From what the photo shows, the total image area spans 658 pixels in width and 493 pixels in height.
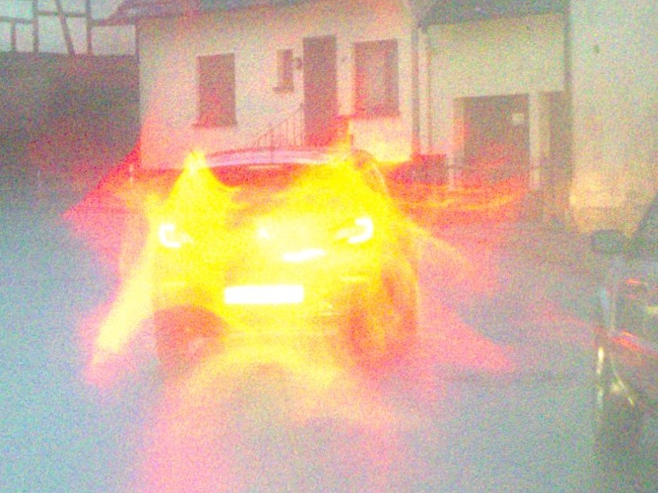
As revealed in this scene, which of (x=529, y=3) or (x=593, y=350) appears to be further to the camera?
(x=529, y=3)

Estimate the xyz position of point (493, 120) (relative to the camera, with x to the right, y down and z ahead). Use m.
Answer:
(2.88, -2.19, 52.98)

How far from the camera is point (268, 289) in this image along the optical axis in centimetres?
1975

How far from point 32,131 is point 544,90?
1463cm

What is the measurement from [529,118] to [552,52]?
1371mm

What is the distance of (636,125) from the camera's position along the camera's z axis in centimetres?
3970

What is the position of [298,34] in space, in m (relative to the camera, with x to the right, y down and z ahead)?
(-0.58, -4.04, 58.11)

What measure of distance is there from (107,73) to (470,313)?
144ft

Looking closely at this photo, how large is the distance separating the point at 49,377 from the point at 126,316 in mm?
690

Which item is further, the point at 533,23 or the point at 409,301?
the point at 533,23

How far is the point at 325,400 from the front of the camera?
19701 mm

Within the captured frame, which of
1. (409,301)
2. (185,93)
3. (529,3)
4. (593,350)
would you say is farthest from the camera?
(185,93)

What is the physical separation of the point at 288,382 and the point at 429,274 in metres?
1.17

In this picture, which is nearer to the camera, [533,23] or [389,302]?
[389,302]

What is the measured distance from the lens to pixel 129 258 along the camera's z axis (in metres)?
19.8

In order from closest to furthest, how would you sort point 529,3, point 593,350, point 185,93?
point 593,350 → point 529,3 → point 185,93

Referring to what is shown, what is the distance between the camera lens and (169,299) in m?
19.9

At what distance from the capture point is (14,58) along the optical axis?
62.0 meters

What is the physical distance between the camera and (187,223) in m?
19.9

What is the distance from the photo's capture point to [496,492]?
42.7 feet

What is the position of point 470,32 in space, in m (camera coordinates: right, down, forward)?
(2.47, -3.72, 52.99)

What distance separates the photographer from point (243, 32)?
59.7 meters

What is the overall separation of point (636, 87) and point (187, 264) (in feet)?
67.8
